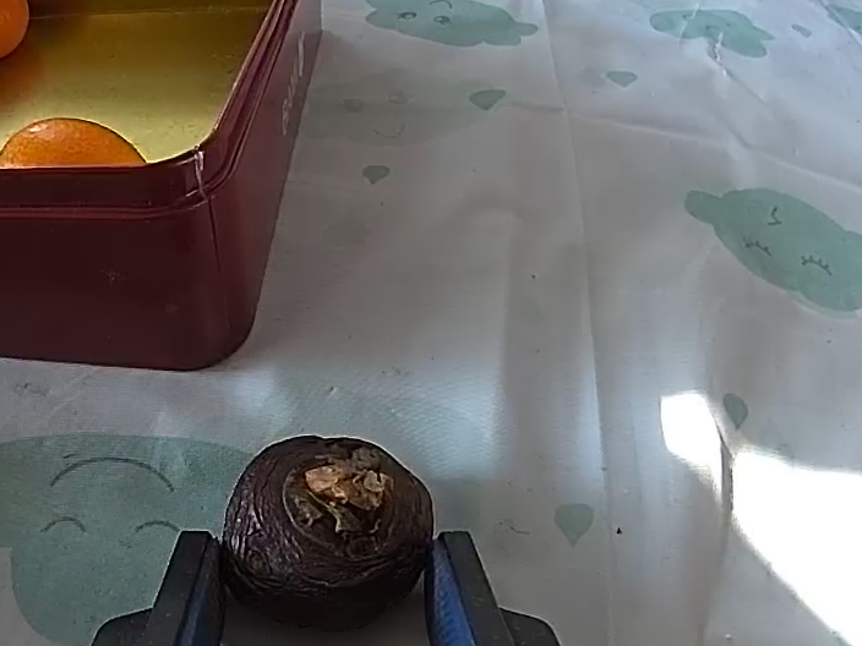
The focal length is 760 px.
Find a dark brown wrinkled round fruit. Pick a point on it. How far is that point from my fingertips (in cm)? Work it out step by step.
Where the fingertips would meet: pixel (325, 570), depth ≈ 12.9 cm
Dark brown wrinkled round fruit: pixel (328, 529), depth ≈ 11.1 cm
Ahead = object depth − fingertip depth = 11.1 − 12.9 = -1.8 cm
Right of the fingertips ≈ 0.0 cm
Down from the fingertips ≈ -1.2 cm
Straight-line distance = √(ahead² + right² + down²) = √((-1.8)² + 0.0² + (-1.2)²) = 2.2 cm
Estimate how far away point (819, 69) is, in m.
0.26
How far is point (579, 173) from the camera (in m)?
0.20
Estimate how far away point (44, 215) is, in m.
0.13
